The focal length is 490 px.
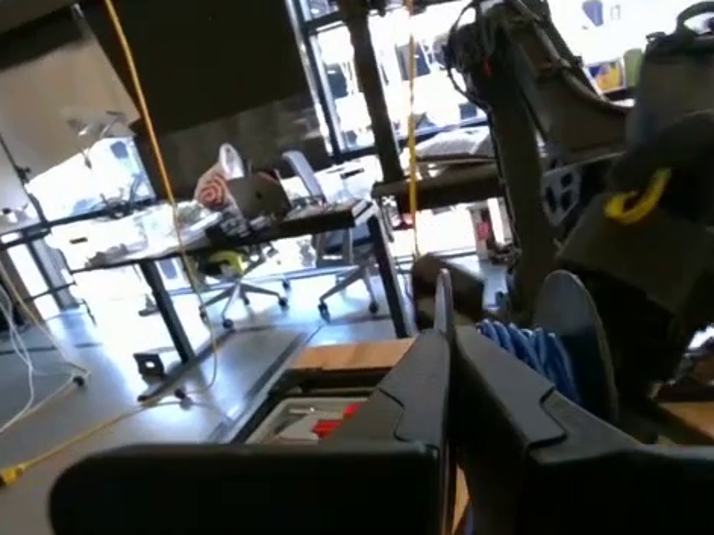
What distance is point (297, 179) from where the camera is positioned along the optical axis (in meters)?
2.785

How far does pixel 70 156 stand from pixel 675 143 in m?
4.190

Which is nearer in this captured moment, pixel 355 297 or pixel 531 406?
pixel 531 406

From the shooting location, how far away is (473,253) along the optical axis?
334.2 cm

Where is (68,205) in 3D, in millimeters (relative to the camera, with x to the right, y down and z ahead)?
(-2122, -460, 3784)

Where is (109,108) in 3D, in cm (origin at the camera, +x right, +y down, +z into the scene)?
(-168.6, -109.2, 349.2)

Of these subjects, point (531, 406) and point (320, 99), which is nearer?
point (531, 406)

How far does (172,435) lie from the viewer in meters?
2.287

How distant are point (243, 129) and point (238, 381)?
167.4cm

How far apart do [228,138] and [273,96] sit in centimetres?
44.2

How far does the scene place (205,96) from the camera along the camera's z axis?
3326 mm

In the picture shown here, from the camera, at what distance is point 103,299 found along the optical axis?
420.1 centimetres

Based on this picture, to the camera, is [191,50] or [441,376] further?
[191,50]

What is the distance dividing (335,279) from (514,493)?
11.596ft

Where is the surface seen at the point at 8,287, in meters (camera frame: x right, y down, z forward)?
(-2.643, 0.151, 3.913)

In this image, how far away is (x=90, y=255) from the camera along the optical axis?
2506 millimetres

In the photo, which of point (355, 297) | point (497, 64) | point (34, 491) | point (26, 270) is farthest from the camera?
point (26, 270)

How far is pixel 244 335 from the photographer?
10.616 feet

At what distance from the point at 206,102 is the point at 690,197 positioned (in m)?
3.502

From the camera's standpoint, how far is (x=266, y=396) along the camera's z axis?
689 millimetres

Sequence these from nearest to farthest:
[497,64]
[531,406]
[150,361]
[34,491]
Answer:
[531,406] < [497,64] < [34,491] < [150,361]

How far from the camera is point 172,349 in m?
3.155

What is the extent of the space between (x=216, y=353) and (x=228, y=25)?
2037 mm
